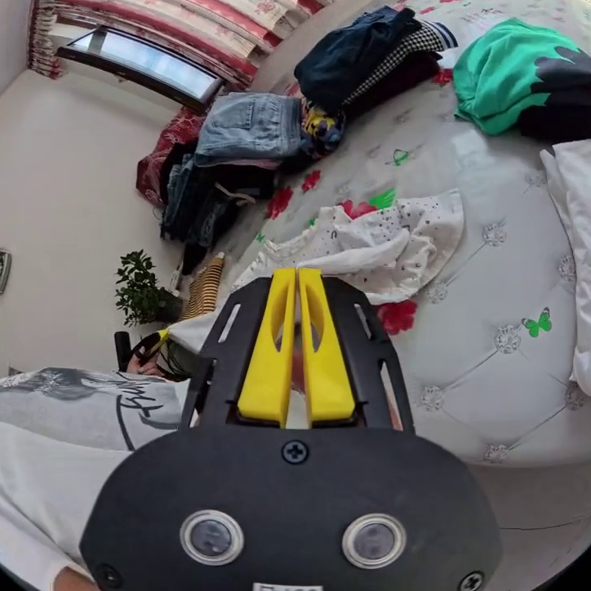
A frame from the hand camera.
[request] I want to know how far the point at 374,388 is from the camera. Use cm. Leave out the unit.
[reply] 6.7
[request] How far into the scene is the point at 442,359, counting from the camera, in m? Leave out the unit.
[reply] 0.248
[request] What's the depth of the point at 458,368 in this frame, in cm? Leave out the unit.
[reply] 23.0
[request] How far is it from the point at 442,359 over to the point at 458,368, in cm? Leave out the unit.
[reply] 2.3
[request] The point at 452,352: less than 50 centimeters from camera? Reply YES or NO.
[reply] YES
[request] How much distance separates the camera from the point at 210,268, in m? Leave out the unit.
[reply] 0.907
